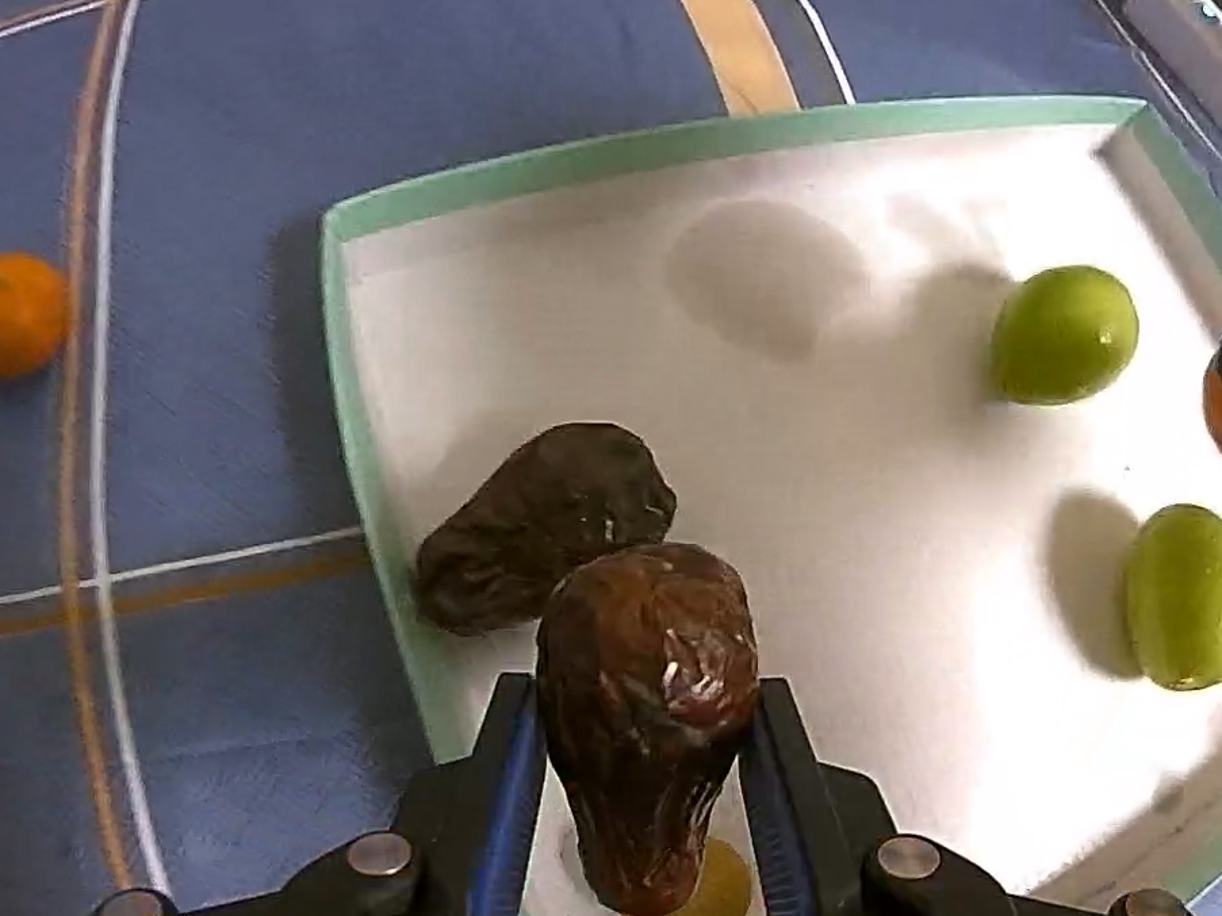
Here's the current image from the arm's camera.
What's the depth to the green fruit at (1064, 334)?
About 19 centimetres
